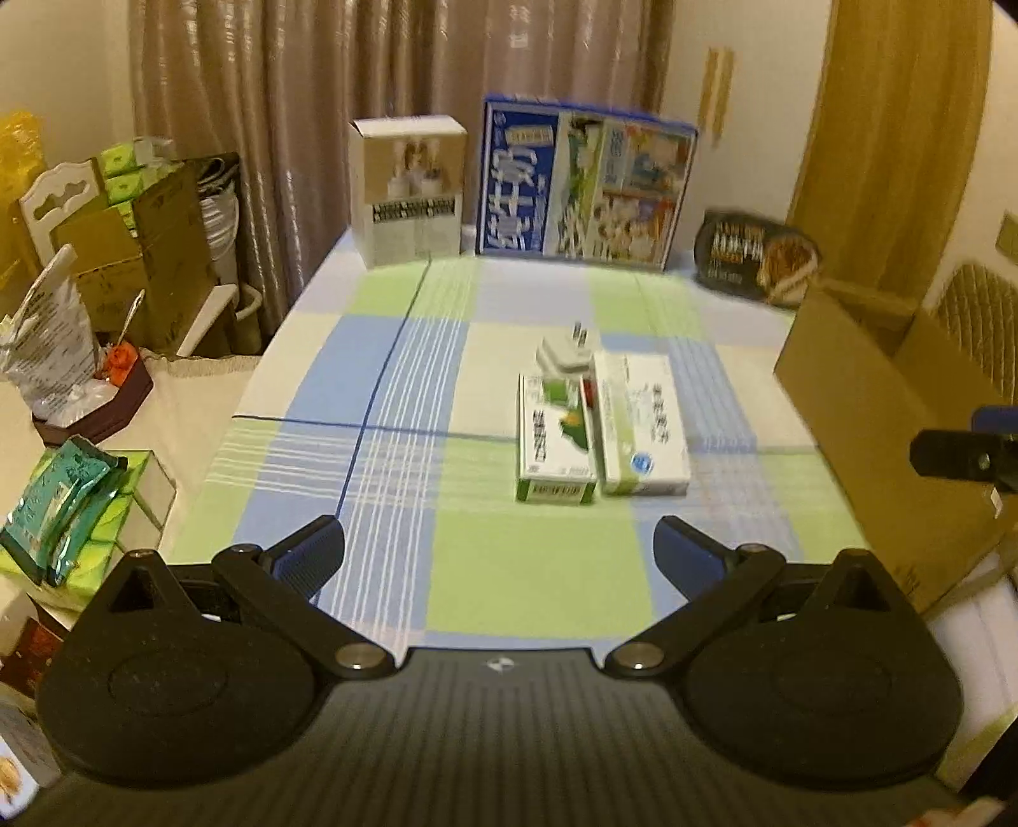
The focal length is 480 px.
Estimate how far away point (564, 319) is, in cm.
53.6
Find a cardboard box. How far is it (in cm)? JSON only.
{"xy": [867, 366], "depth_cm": 33.0}
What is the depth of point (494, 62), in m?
1.175
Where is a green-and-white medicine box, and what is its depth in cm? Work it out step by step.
Location: (557, 460)
Edges: (518, 438), (590, 440)
Size in the image = sqrt((590 - 518)**2 + (440 - 438)**2) = 72 px
Actual size ~ 5.5 cm
Distance from the camera = focal length * actual size / size in the image = 480 * 5.5 / 72 = 36.7 cm
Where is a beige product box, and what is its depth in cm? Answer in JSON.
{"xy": [404, 162], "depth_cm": 51.1}
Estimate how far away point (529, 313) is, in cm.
54.0
